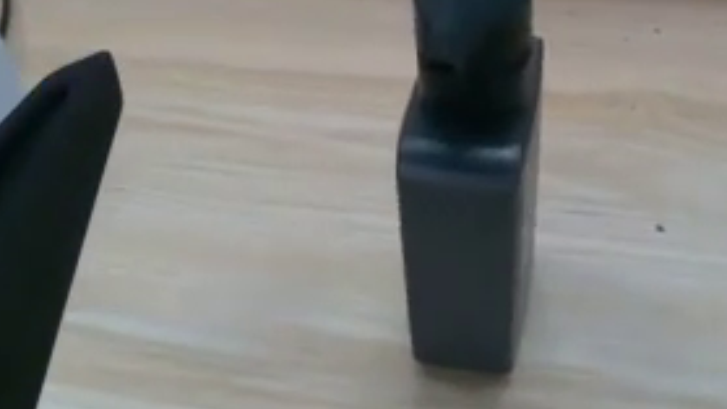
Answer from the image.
Camera-to-point at x=558, y=147 range? Answer: I'd say 353 millimetres.
Pick the nearer of the point at x=444, y=105 and the point at x=717, y=235. Answer: It's the point at x=444, y=105.
I need to know: is the point at x=384, y=376 nearer the camera than the point at x=191, y=162 is? Answer: Yes
Looking at this photo, what's the depth of the point at x=37, y=22? Answer: Roughly 461 millimetres from the viewpoint.
